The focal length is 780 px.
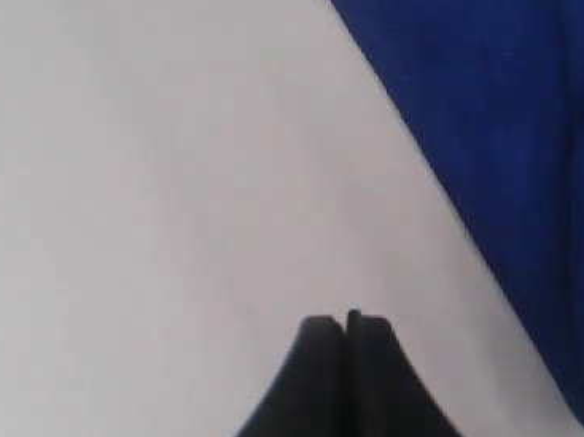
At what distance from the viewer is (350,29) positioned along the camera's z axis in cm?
26.8

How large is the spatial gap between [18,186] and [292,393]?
18.6cm

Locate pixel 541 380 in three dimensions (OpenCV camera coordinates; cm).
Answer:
(8.7, 5.6, 27.4)

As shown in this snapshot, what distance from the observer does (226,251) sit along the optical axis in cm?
26.2

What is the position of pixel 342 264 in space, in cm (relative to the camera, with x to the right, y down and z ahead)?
(1.7, 1.6, 26.7)

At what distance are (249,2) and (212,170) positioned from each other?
2.36 inches

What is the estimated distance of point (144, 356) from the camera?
256 mm

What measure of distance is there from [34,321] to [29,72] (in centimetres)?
8.0

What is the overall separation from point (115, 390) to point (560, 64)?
18.7cm

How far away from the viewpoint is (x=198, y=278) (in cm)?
26.0

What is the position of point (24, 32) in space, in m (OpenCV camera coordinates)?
(-0.087, -0.061, 0.258)

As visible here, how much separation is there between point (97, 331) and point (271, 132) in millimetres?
85

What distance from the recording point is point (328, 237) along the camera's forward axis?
267 millimetres

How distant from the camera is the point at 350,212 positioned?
26.9 cm

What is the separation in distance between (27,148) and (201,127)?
0.180ft

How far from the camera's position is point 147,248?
259 millimetres

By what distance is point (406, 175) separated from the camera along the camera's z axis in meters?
0.273

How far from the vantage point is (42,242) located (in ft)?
0.835
